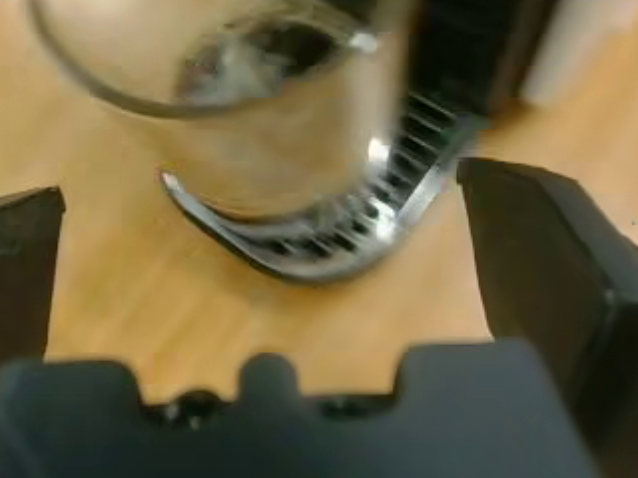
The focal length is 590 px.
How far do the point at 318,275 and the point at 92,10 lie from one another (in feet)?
0.293

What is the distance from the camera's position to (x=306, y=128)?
0.340ft

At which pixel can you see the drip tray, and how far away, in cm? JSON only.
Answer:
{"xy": [310, 238], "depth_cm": 16.7}

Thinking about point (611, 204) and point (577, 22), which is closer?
point (577, 22)

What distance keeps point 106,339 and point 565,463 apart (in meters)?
0.167

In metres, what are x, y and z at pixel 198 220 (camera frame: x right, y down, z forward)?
(-0.036, -0.006, 0.173)

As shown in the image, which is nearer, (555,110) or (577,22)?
(577,22)

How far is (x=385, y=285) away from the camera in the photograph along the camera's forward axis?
0.188 meters

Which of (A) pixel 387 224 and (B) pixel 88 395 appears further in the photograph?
(A) pixel 387 224

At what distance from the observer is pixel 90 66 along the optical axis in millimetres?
102

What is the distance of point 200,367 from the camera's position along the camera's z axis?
0.605 ft

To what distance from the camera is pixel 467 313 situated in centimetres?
18.3

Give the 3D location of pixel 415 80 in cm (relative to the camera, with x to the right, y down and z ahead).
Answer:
(2.9, -4.8, 18.1)

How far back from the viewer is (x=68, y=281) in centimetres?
19.7

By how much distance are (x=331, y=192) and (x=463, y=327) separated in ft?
0.221

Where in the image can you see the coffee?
[260,56]

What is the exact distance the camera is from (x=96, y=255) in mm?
199

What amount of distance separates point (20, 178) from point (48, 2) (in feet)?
0.415

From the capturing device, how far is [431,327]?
0.183 metres
